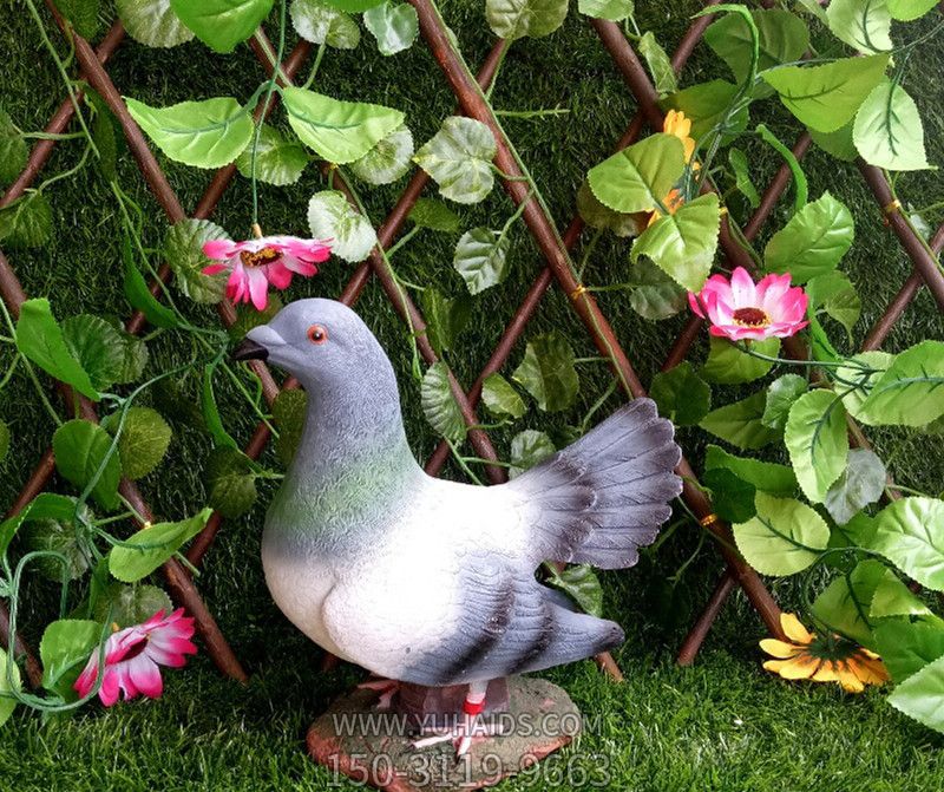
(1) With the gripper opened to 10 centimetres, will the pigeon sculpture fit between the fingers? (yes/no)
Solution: No.
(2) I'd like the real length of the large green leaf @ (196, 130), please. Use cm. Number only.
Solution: 6.3
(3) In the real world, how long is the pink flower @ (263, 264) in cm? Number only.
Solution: 7.0
